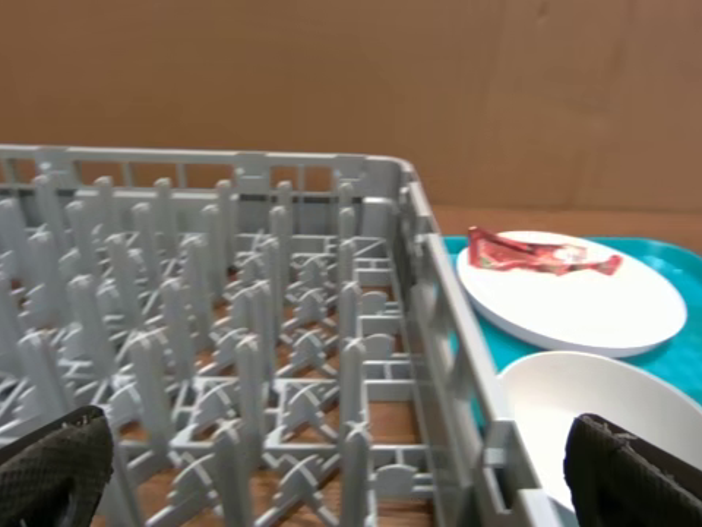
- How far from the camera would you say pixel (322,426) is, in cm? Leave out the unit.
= 28.2
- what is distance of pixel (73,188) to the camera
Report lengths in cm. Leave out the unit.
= 45.7
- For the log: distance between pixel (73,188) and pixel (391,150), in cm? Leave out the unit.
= 35.2
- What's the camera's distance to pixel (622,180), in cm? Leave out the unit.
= 61.7
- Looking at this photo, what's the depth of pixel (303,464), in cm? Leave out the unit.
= 23.7
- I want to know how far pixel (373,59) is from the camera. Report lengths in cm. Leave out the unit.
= 53.2
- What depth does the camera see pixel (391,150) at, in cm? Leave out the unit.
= 58.7
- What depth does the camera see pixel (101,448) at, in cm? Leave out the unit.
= 9.1
